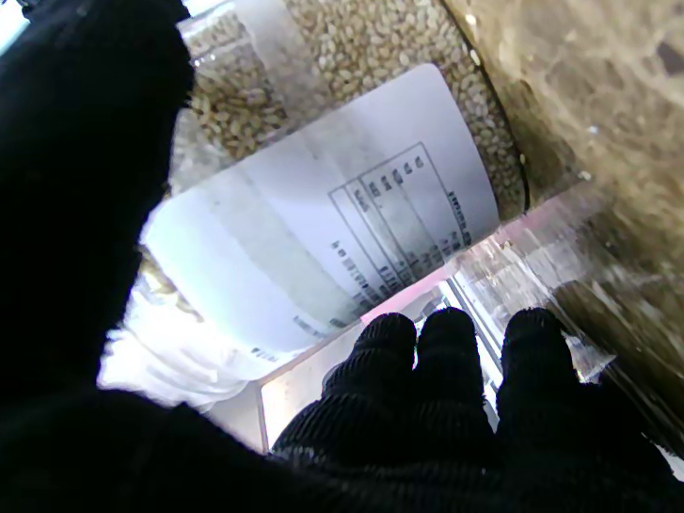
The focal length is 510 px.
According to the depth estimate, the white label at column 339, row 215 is 0.096 metres from the camera.
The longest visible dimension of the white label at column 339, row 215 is 0.062 metres.
